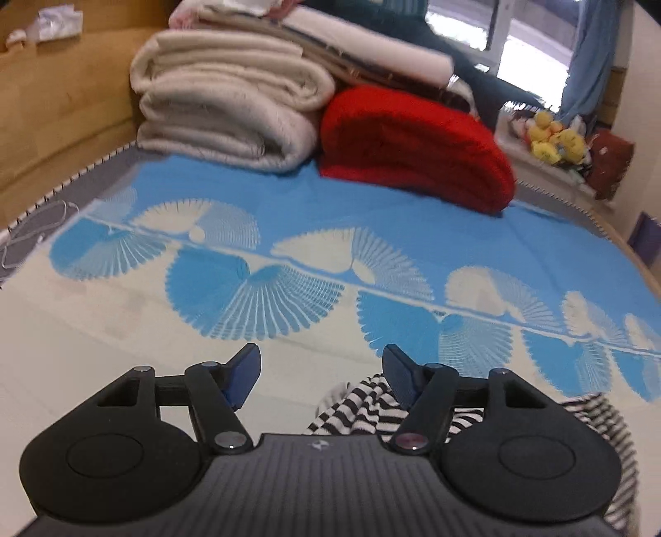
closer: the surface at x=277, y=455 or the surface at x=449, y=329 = surface at x=277, y=455
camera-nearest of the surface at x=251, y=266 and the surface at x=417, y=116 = surface at x=251, y=266
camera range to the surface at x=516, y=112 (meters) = 1.504
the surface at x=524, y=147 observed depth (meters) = 1.228
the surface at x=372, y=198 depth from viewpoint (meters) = 0.704
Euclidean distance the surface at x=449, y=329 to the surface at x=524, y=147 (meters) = 1.378
